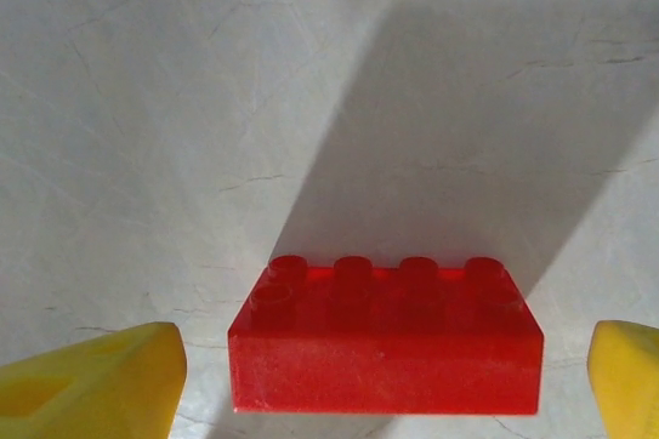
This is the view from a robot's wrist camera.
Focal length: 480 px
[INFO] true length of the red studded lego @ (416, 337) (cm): 6.3
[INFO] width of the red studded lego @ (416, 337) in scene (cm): 3.3
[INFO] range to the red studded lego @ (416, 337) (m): 0.094
